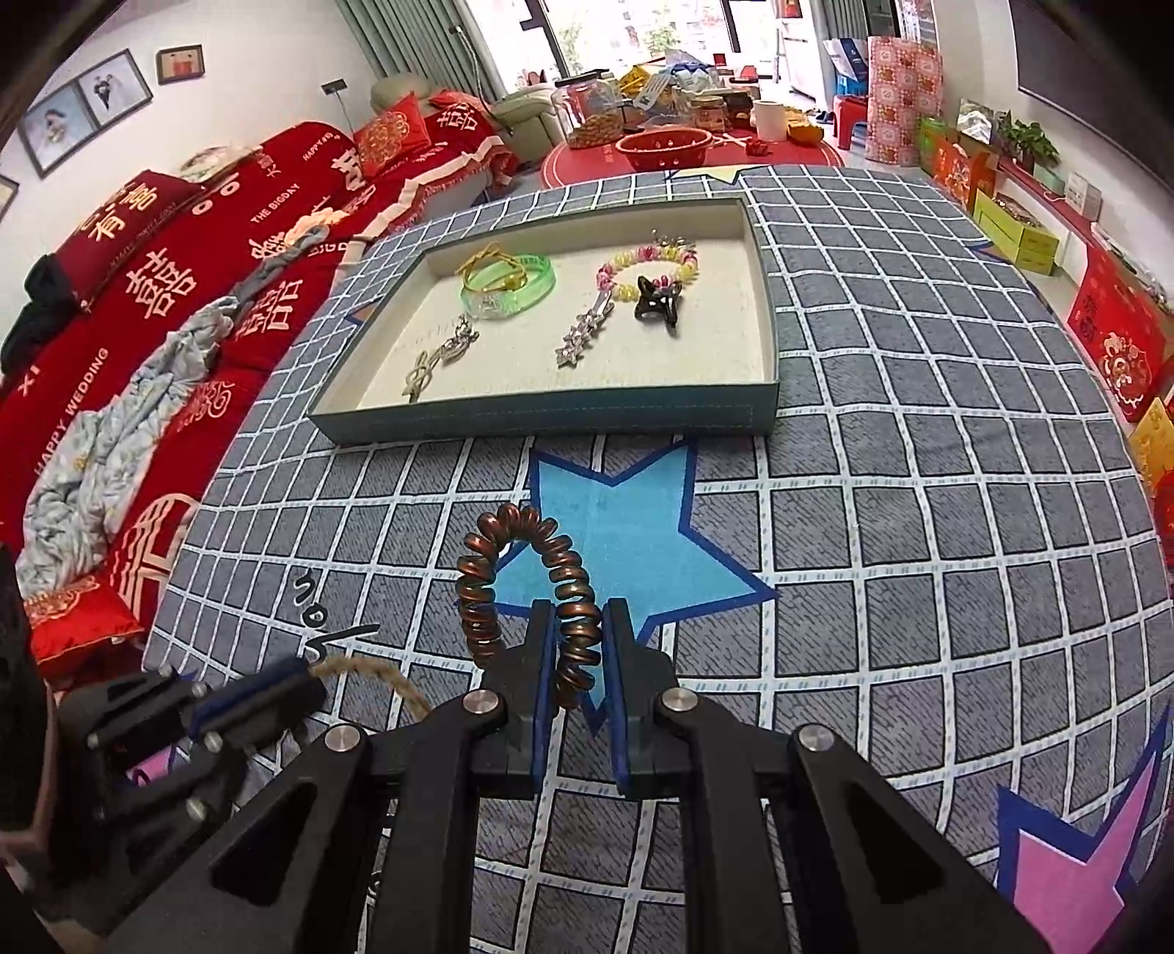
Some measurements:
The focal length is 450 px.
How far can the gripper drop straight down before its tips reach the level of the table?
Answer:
I'd estimate 4.9 centimeters.
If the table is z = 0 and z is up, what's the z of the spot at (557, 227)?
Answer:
It's 2.6 centimeters up.
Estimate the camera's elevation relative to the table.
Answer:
The camera is at 17.3 centimeters.
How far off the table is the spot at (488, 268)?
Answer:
Its height is 2.0 centimeters.
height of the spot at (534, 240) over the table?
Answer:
It's 1.8 centimeters up.
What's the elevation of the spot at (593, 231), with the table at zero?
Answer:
Its height is 1.7 centimeters.
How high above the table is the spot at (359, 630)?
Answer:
It's 0.0 centimeters up.
